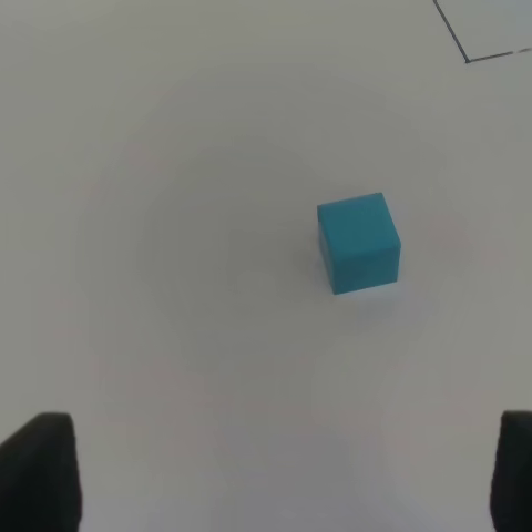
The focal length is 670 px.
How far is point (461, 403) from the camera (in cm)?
36.3
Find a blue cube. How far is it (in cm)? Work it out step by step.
Location: (360, 244)
Edges: (350, 198), (369, 286)
Size in pixels = √((369 − 350)² + (286 − 198)²) = 90 px
Physical size ≈ 5.4 cm
Distance = focal length × physical size ÷ size in pixels = 670 × 5.4 ÷ 90 = 40.2 cm
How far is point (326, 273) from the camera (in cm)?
42.1
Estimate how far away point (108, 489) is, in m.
0.355
